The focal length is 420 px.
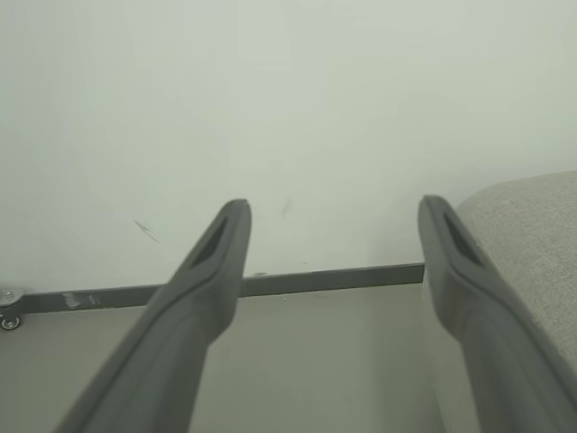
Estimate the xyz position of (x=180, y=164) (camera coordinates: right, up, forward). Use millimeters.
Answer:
(-187, 93, 771)

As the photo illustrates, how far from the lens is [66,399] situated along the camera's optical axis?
711 mm

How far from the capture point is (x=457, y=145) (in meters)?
0.707

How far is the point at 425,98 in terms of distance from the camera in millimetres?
673

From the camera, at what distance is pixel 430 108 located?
680mm

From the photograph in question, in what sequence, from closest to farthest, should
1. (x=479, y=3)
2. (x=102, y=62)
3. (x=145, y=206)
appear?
1. (x=479, y=3)
2. (x=102, y=62)
3. (x=145, y=206)

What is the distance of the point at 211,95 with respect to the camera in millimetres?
706

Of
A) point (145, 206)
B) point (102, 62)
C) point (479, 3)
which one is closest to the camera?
point (479, 3)

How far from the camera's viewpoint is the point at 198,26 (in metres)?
0.658

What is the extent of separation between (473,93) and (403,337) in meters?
0.432

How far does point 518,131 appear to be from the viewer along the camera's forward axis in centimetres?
68.4

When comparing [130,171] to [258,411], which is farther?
[130,171]

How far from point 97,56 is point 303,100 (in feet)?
1.093

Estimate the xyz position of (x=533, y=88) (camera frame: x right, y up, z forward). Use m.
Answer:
(0.386, 0.202, 0.648)

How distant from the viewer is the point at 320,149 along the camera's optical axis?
733 millimetres

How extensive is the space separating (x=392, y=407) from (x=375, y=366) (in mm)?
81

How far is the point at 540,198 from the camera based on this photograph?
1.324 feet

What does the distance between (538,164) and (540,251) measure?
44.1 centimetres

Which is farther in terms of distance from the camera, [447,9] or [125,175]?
[125,175]

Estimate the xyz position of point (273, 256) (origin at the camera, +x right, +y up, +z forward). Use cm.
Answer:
(-2.5, -7.9, 85.1)

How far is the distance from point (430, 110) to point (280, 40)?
0.855 ft

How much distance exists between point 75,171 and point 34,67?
0.592 feet
